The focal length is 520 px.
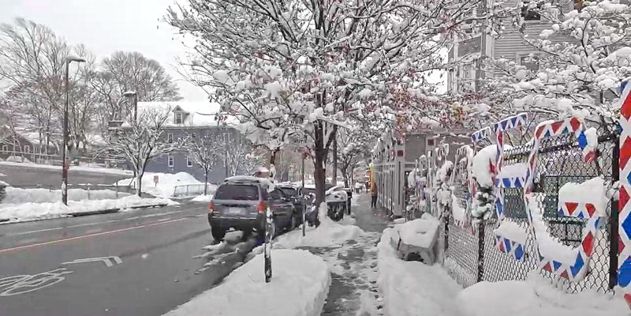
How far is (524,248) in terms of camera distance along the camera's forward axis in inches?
189

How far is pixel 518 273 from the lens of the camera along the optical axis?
18.0 feet

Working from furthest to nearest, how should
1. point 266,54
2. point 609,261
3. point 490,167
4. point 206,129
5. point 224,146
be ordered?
point 206,129 > point 224,146 > point 266,54 > point 490,167 > point 609,261

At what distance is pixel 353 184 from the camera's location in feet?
235

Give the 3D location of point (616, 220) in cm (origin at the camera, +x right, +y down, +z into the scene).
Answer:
(193, 40, 333)

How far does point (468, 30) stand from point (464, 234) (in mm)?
6631

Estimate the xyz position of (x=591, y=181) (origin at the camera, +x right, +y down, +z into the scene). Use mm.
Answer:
(1878, 158, 3525)

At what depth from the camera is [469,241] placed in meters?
6.95

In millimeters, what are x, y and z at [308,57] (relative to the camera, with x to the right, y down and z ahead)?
(-165, -2214, 11422)

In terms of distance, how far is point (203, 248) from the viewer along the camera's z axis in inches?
512

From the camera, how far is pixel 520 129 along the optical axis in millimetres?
5855

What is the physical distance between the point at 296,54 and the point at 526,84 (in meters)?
5.00

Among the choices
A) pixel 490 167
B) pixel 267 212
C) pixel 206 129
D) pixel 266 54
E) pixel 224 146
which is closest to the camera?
pixel 490 167

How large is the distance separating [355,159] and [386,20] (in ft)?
144

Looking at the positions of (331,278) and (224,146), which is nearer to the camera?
(331,278)

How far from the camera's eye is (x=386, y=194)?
27.2 m

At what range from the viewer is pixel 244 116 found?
1345cm

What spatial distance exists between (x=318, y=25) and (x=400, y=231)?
5965mm

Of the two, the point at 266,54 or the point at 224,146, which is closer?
the point at 266,54

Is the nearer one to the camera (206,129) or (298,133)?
(298,133)

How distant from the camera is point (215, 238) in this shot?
14.7 meters

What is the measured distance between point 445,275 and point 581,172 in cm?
312

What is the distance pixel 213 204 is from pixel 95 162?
46.1 meters
